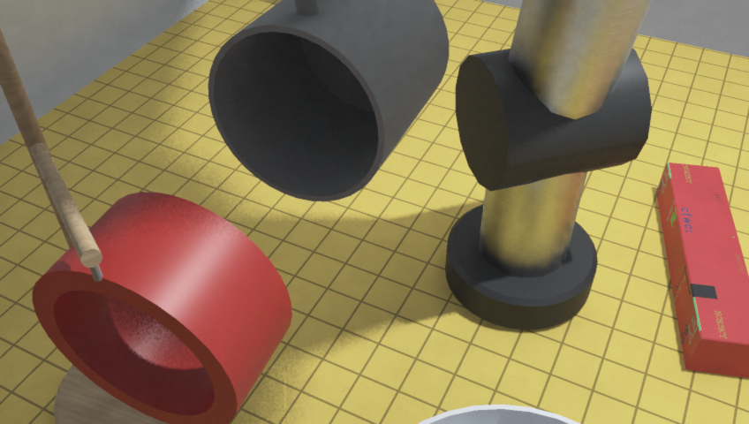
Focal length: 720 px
So how much further back is the point at (448, 114) than the box at (705, 269), then?

The point at (448, 114) sits 213 millimeters further back.

Is the point at (502, 423) located more distant from the camera compared to the point at (737, 89)? (yes/no)

No.

Is the point at (96, 368) more distant from the camera than 200 millimeters? (yes/no)

Yes.

The point at (131, 329) or the point at (56, 288): which one is farther away from the camera?

The point at (131, 329), by depth.

How far is the point at (716, 228) from where the picture was taken?

The depth is 567 millimeters.

How far is the point at (131, 329) located from the box at (705, 269)?

Close to 411 millimeters.

Kindly provide the distance between the point at (56, 288) and the point at (448, 114).

Approximately 525 millimeters.

